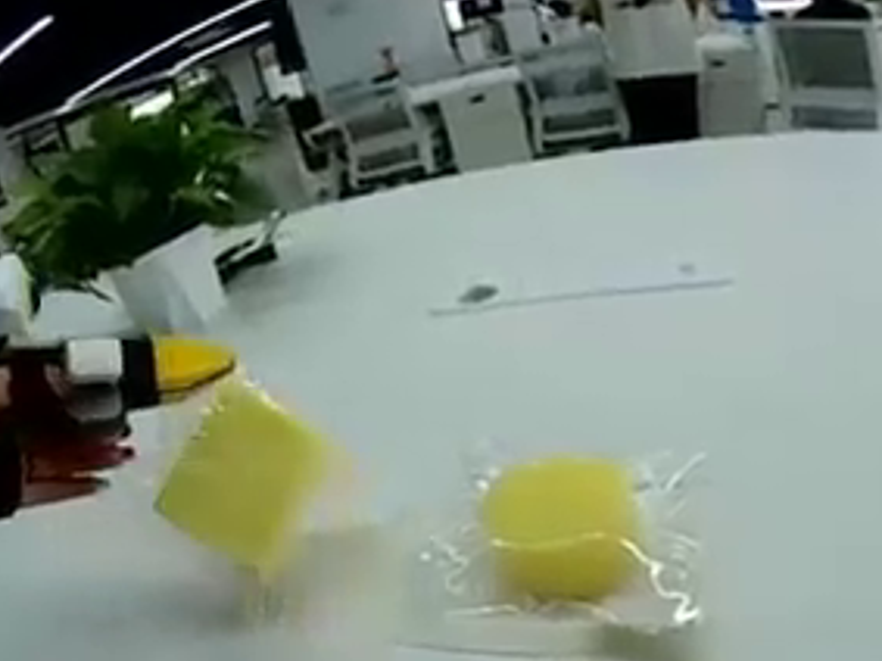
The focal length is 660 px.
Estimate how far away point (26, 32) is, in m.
3.696
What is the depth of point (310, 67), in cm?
506.3
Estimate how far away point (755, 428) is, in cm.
39.0
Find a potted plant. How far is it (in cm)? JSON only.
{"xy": [119, 207], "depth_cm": 65.7}
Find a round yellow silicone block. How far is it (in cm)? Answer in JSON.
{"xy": [562, 519], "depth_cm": 31.5}
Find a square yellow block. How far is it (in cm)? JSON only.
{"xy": [244, 484], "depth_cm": 34.7}
